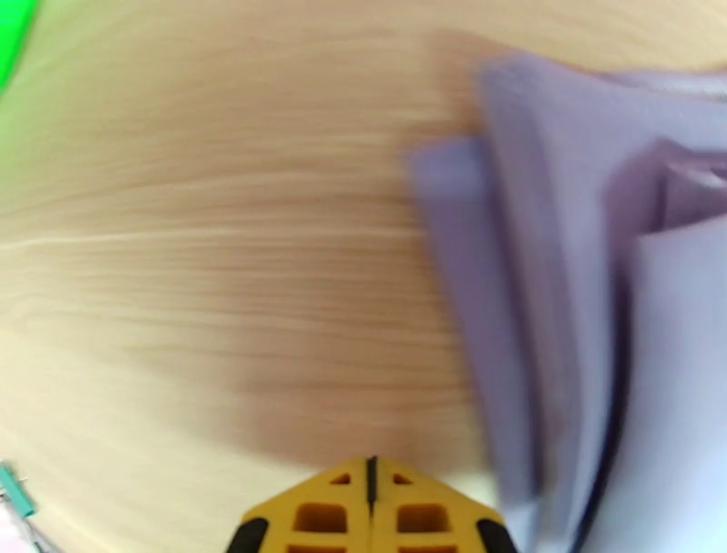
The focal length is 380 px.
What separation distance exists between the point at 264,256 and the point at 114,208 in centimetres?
6.0

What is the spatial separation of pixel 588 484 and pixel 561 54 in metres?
0.121

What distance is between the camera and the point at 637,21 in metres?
0.067

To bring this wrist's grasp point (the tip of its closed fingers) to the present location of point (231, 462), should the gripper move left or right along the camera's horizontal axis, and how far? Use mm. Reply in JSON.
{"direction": "left", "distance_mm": 48}

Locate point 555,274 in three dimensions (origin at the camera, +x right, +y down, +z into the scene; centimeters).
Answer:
(4.3, -0.2, 8.1)

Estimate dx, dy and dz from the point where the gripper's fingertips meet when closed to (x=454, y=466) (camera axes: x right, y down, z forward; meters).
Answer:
(0.021, 0.002, 0.005)

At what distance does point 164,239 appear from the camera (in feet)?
0.324

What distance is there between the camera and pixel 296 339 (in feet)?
0.316

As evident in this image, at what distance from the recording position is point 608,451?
8.6 centimetres

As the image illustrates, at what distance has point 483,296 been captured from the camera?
0.087 m

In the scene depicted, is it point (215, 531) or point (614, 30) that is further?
point (215, 531)

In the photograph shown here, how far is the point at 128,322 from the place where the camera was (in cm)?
10.6

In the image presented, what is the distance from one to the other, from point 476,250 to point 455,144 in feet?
0.083

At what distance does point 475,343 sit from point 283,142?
6.9 cm

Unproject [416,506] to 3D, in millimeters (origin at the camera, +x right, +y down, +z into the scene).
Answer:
(10, 46, 69)

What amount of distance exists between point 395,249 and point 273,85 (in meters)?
0.054

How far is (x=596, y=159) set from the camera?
0.076 meters

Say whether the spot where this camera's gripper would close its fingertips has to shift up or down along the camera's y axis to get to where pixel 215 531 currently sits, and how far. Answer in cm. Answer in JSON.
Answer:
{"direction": "down", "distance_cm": 4.9}

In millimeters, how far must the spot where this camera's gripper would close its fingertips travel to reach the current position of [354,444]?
12

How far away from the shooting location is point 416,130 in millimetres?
84

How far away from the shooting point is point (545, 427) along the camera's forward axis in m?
0.089

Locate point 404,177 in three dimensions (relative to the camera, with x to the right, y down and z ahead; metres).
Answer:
(0.008, -0.025, 0.086)

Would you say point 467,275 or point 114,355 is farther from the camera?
point 114,355
